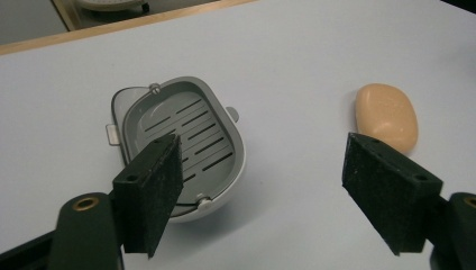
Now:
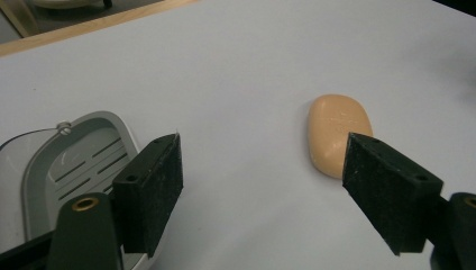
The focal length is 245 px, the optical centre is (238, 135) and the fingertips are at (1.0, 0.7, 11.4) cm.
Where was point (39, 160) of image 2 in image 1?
[134, 112]
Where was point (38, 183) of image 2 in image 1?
[132, 130]
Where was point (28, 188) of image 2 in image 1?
[127, 132]
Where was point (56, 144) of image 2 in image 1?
[148, 101]
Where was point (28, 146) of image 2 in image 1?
[132, 98]
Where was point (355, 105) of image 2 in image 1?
[400, 93]
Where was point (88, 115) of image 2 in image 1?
[174, 79]
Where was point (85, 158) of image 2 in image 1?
[171, 113]
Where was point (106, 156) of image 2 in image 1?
[188, 113]
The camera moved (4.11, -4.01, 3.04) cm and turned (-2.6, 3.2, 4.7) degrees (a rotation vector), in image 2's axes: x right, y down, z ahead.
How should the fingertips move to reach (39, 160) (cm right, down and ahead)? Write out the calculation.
Same point in image 1: (134, 112)
Lens distortion: small
Without the rotation = (134, 112) rotated by (2.6, -3.2, -4.7) degrees = (115, 109)
Shift in x = 115 - 39 = 76 px
Pixels from centre = 115 - 238 = -123 px
Depth = (focal length × move right - pixels from centre × move ahead) / shift = (245 × 4.11 - (-123) × 3.04) / 76 = (1006.95 - (-373.92)) / 76 = 1380.87 / 76 = 18.2 cm
Right of the camera = (x - centre x) × depth / focal length = (39 - 238) × 18.2 / 245 = -14.8 cm
Down from the camera = (y - centre y) × depth / focal length = (160 - 135) × 18.2 / 245 = 1.9 cm
From the fingertips = (right, down, depth) - fingertips = (-14.8, 1.9, 18.2) - (1.0, 0.7, 11.4) = (-15.8, 1.2, 6.8) cm
Between the fingers? no
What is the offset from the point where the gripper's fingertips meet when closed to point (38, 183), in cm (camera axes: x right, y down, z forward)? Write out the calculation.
Same point in image 1: (132, 130)
Lens distortion: small
Without the rotation = (132, 130) rotated by (2.6, -3.2, -4.7) degrees = (115, 128)
Shift in x = 115 - 38 = 77 px
Pixels from centre = 115 - 238 = -123 px
Depth = (focal length × move right - pixels from centre × move ahead) / shift = (245 × 4.11 - (-123) × 3.04) / 77 = (1006.95 - (-373.92)) / 77 = 1380.87 / 77 = 17.9 cm
Right of the camera ≈ -14.8 cm
Down from the camera ≈ 3.6 cm
From the fingertips = (right, down, depth) - fingertips = (-14.8, 3.6, 17.9) - (1.0, 0.7, 11.4) = (-15.8, 2.9, 6.5) cm
Between the fingers? no
